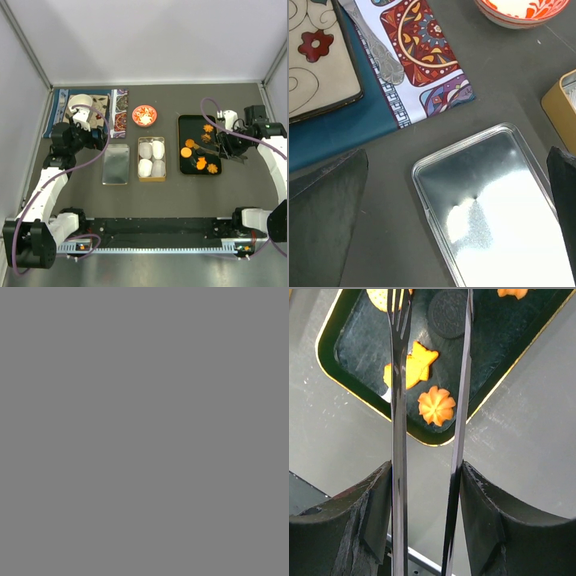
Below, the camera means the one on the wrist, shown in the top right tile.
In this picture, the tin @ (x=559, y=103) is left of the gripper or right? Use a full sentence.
With respect to the fingers, the tin @ (x=559, y=103) is located on the right.
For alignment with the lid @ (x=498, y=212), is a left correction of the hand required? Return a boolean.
false
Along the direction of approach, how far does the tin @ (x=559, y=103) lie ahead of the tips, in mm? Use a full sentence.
Ignoring sideways offset, the tin @ (x=559, y=103) is ahead of the fingertips along the approach axis by 129 mm.
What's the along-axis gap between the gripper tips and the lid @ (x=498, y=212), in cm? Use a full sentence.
In the gripper's forward direction, the gap from the tips to the lid @ (x=498, y=212) measures 4.3 cm.
